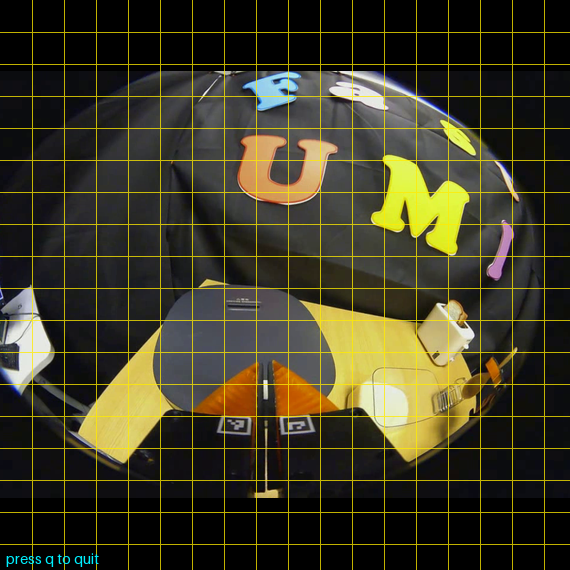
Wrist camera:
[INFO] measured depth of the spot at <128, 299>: 0.565 metres
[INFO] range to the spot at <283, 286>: 0.681 metres
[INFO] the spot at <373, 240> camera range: 0.521 metres
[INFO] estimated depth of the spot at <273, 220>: 0.558 metres
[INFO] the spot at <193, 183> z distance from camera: 0.513 metres
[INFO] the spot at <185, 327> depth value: 0.202 metres
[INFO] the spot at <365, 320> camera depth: 0.625 metres
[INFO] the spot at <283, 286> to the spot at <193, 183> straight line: 0.546 metres
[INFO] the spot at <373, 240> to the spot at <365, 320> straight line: 0.316 metres
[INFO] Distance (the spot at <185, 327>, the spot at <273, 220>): 0.467 metres
